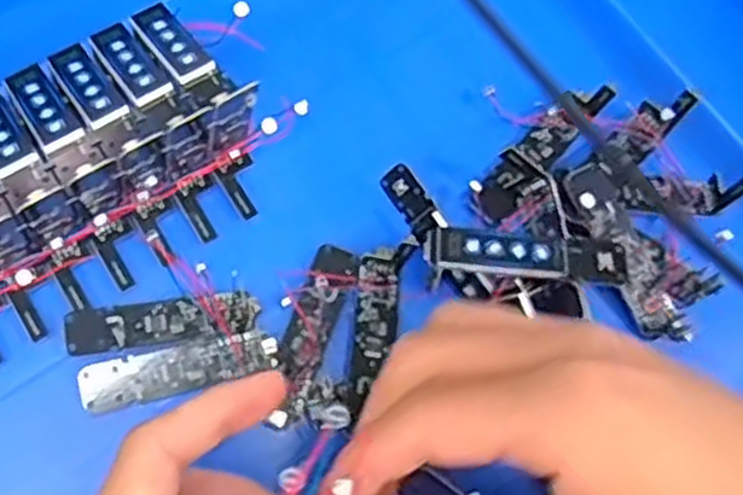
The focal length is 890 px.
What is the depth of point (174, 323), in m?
0.369
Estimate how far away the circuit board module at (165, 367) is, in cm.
36.5
